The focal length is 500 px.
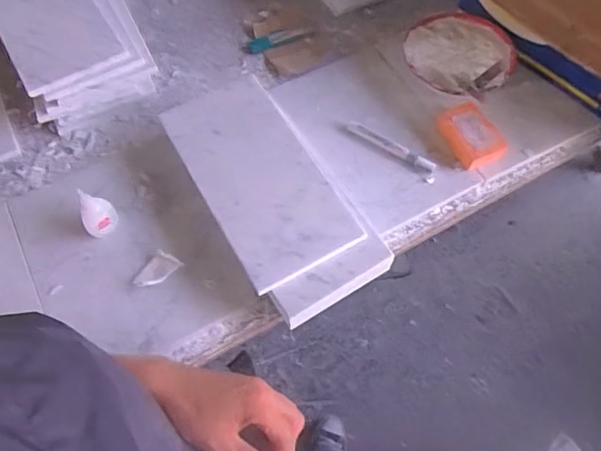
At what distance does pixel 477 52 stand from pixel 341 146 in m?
0.252

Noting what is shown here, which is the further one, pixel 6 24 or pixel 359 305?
pixel 359 305

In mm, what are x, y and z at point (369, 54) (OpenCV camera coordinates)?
(115, -286, 840)

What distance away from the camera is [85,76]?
762 mm

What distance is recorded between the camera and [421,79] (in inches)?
29.93

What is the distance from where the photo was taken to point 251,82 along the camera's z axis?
0.744m

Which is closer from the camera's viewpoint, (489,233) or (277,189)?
(277,189)

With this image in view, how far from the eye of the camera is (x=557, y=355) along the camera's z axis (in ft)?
4.545

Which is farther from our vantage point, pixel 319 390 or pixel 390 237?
pixel 319 390

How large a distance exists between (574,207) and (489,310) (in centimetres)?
47.7

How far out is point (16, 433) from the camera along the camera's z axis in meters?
0.218

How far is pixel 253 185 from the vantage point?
2.146 feet

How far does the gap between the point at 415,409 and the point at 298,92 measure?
908 millimetres

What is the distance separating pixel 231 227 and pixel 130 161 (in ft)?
0.744

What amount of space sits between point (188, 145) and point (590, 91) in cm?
60.0

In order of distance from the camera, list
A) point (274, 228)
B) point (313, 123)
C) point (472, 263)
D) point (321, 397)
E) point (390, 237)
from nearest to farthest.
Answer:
1. point (274, 228)
2. point (390, 237)
3. point (313, 123)
4. point (321, 397)
5. point (472, 263)

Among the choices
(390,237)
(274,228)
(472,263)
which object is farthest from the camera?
(472,263)

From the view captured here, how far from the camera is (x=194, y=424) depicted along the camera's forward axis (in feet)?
1.242

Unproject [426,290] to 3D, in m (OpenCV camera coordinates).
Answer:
(0.377, 0.195, 1.501)

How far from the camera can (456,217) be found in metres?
0.719

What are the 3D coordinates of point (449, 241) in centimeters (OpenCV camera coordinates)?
(46.9, 5.1, 158.0)

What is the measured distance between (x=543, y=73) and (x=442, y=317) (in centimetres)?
83.7

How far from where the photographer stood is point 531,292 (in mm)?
1491
